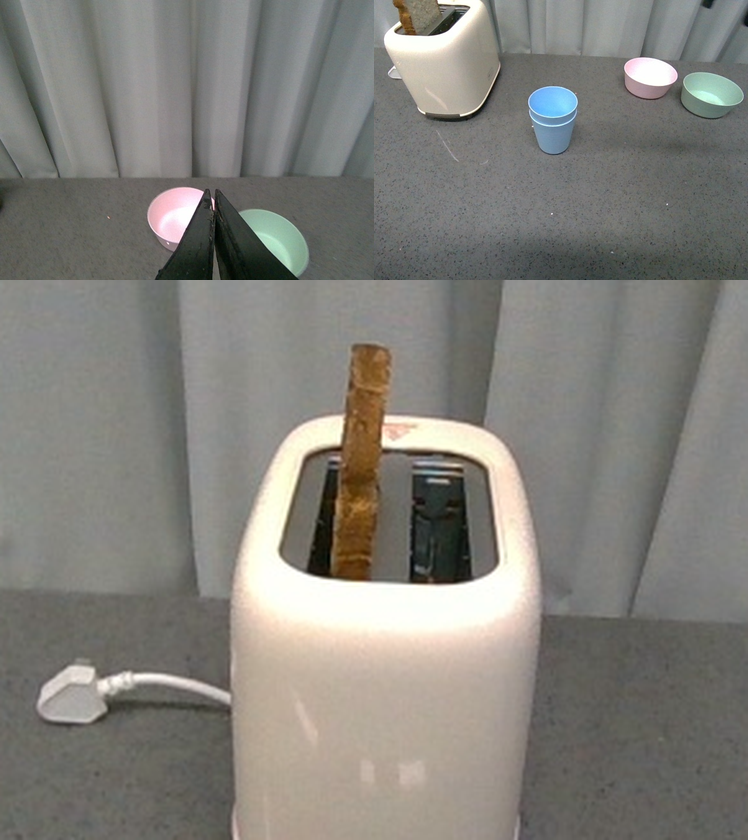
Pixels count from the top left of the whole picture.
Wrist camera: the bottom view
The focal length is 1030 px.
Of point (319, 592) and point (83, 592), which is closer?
point (319, 592)

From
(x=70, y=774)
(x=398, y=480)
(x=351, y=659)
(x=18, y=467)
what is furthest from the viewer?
(x=18, y=467)

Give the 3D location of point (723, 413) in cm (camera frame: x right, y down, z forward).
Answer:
(21.3, -8.8, 63.1)

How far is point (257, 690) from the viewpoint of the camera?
0.407 meters

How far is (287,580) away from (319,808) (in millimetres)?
98

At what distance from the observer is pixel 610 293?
622mm

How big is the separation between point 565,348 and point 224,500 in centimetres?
24.2

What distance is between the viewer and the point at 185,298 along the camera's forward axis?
64.0cm

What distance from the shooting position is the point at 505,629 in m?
0.392

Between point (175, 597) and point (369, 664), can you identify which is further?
point (175, 597)

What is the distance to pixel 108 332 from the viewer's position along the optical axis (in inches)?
25.73

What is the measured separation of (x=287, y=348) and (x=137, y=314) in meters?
0.094

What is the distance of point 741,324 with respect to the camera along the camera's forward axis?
0.604m

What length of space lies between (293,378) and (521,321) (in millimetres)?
144

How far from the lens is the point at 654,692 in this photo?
2.079 feet

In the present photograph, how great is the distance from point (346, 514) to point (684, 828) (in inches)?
10.27

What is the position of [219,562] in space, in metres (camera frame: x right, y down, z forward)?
(-0.107, 0.003, 0.719)

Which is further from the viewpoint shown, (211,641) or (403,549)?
(211,641)

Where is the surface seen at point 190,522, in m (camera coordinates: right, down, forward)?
(-0.126, -0.025, 0.721)

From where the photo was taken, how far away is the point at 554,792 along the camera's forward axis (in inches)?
21.23

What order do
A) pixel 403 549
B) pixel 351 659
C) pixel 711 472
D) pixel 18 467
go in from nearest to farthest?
pixel 351 659 → pixel 403 549 → pixel 711 472 → pixel 18 467

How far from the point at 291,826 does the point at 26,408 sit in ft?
1.224

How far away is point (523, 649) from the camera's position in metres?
0.402
